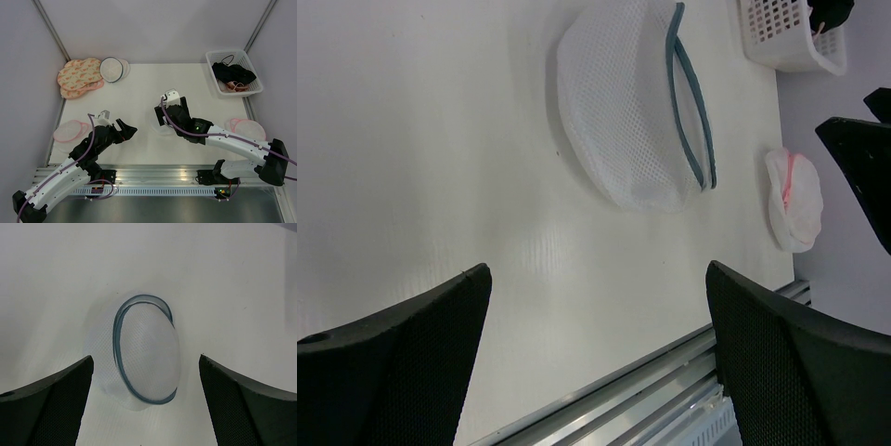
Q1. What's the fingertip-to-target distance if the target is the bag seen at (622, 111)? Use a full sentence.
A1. From the end effector fingertips to the bag seen at (622, 111) it is 16.4 centimeters.

